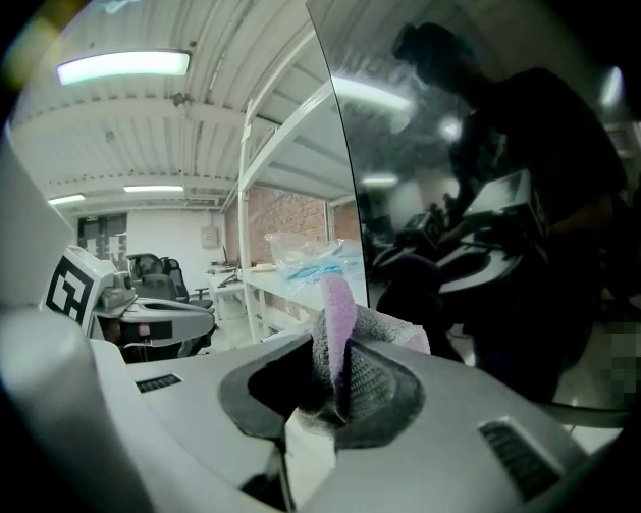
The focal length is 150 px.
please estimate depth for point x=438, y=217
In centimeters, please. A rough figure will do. Approximately 8 cm
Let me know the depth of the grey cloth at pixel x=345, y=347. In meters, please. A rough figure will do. Approximately 0.08 m
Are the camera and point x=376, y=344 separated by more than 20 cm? No
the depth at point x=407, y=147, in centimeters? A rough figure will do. Approximately 9 cm
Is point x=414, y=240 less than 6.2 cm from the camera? No
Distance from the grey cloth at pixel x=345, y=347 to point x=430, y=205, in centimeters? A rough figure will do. Approximately 10 cm
